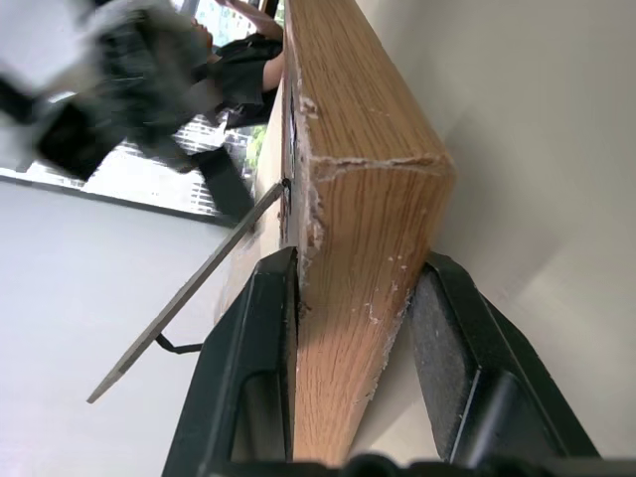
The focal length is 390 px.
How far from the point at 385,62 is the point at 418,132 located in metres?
0.039

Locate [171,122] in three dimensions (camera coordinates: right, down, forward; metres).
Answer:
(-0.063, -0.051, 0.168)

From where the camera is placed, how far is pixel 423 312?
0.083 meters

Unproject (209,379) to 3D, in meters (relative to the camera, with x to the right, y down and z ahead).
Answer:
(-0.018, 0.022, 0.063)

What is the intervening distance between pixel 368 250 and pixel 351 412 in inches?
3.39

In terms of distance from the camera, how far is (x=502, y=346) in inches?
2.64

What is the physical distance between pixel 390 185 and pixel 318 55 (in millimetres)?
51

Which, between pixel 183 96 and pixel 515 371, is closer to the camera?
pixel 515 371

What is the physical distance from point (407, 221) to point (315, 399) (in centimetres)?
8.0

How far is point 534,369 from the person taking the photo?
0.064m

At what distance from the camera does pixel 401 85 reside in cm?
9.6

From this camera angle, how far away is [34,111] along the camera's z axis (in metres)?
0.199

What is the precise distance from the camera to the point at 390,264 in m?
0.082

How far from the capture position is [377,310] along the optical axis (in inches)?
3.63

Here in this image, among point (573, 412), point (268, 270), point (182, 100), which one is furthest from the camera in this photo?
point (182, 100)

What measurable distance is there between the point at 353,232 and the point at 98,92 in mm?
158

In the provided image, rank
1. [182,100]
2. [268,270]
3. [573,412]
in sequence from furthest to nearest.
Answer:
[182,100] > [268,270] > [573,412]

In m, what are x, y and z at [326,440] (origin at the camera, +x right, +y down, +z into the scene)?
(0.004, 0.082, 0.159)

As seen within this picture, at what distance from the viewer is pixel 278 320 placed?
70mm

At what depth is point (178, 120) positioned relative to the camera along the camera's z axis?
0.553 ft
